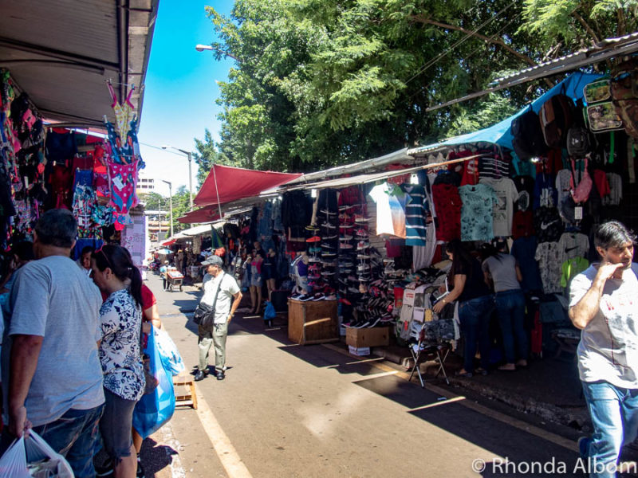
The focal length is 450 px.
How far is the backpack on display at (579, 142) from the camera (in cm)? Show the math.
Edge pixels: (578, 126), (578, 158)
Real span ≈ 37.4 cm
Span in the image = 158 - 126 = 32 px
Depth = focal length * real span / span in the image = 450 * 37.4 / 32 = 525.9 cm
